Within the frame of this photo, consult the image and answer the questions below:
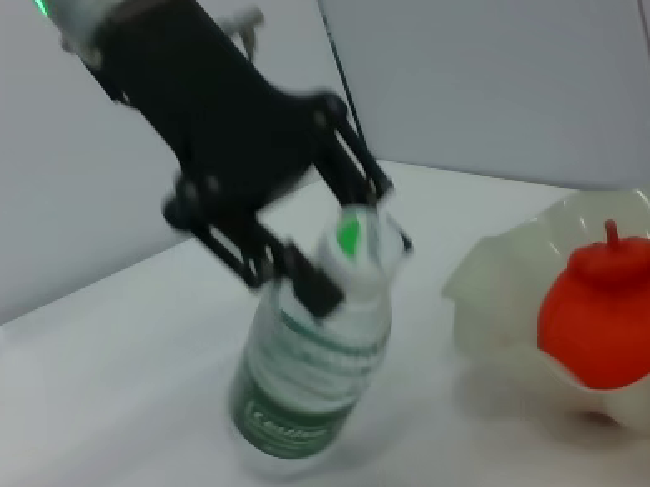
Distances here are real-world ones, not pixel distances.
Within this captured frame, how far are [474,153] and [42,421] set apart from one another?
1.365ft

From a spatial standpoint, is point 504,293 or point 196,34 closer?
point 196,34

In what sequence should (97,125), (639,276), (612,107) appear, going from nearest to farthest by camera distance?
(639,276)
(612,107)
(97,125)

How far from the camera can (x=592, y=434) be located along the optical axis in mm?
477

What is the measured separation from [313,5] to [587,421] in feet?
1.947

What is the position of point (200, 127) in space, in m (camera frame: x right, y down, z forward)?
(-0.047, -0.044, 0.379)

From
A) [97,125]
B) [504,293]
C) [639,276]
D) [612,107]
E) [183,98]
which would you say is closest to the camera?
[183,98]

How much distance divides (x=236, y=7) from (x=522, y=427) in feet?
1.866

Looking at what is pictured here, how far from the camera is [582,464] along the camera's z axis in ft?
1.500

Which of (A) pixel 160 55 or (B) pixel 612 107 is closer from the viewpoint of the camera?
(A) pixel 160 55

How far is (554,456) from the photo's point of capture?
1.538ft

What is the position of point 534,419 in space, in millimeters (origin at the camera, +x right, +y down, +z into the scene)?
(102, 86, 502)

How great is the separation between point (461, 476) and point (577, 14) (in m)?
0.353

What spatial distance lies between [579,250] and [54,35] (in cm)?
56.4

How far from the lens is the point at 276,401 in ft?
1.489

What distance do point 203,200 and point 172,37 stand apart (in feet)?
0.214

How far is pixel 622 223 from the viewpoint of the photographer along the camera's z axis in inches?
22.89

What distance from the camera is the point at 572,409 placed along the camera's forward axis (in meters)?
0.479

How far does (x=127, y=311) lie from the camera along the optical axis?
32.65 inches

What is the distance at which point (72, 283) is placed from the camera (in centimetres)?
93.0

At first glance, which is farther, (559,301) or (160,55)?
(559,301)

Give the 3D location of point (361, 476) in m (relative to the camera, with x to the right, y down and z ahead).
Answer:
(0.018, 0.114, 0.502)

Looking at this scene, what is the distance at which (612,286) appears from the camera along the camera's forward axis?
466 millimetres
